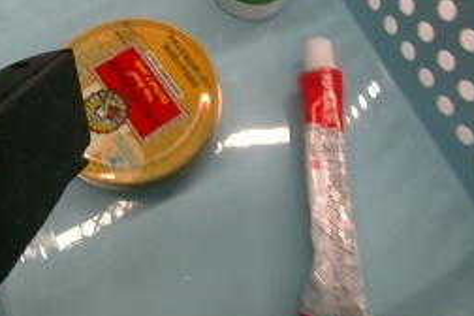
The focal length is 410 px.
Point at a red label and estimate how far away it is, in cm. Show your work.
Position in the image: (125, 72)
Endpoints: (125, 99), (156, 77)
Span in pixels = √((156 − 125)² + (99 − 77)²) = 38 px
Physical span ≈ 1.5 cm
Distance from the camera = focal length × physical span ÷ span in pixels = 410 × 1.5 ÷ 38 = 16.2 cm
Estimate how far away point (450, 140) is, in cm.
18.2
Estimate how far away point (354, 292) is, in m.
0.143
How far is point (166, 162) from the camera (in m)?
0.151
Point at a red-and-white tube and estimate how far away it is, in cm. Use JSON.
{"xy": [335, 301], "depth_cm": 14.4}
